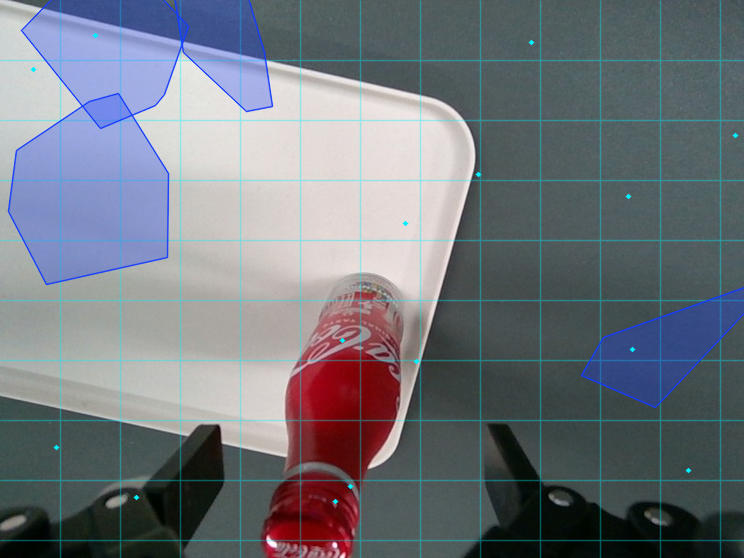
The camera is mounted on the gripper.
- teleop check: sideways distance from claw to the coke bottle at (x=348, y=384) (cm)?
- left: 0.2 centimetres
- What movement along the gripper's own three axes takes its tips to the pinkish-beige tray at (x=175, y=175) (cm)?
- left: 12.0 centimetres / up: 10.2 centimetres / forward: 14.3 centimetres
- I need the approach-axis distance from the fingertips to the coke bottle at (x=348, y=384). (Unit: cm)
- about 2.6 centimetres
